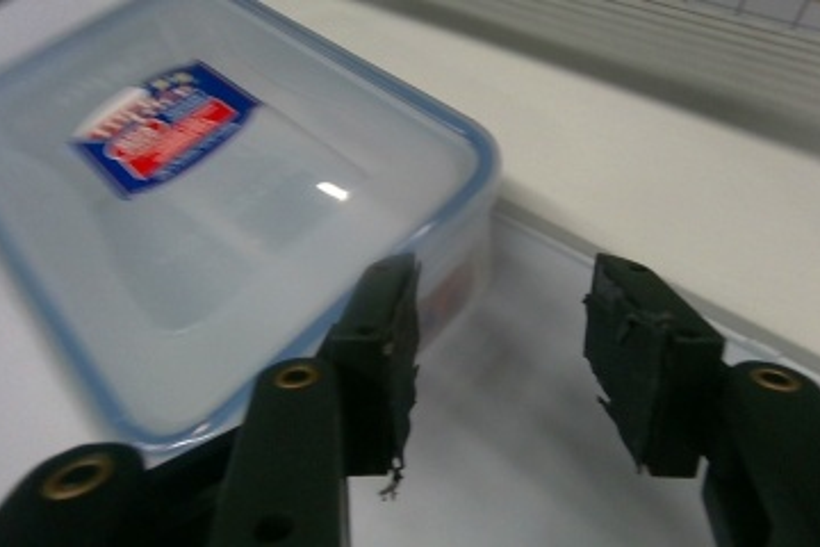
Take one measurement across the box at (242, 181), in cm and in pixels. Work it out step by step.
Physical size ~ 12.5 cm
Endpoints: (23, 286), (424, 95)
Size in the image = sqrt((424 - 23)**2 + (286 - 95)**2) = 444 px
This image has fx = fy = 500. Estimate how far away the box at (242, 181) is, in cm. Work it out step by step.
Distance from the camera = focal length * physical size / size in the image = 500 * 12.5 / 444 = 14.1 cm
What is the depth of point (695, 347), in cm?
7.1
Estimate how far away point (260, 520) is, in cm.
4.8
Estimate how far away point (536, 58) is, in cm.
24.0
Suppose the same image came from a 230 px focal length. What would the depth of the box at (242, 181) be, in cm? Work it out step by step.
Distance from the camera = focal length * physical size / size in the image = 230 * 12.5 / 444 = 6.5 cm
